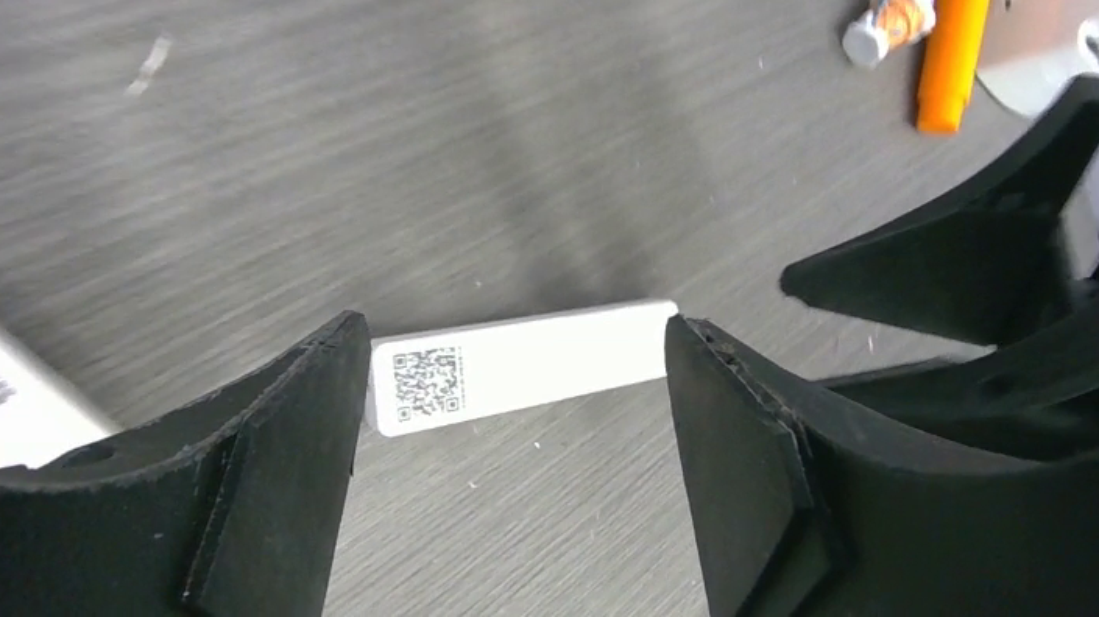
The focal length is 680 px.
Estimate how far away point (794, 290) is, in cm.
26.8
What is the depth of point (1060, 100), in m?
0.207
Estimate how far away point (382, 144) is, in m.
0.273
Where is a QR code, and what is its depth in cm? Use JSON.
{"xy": [427, 371], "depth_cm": 25.7}
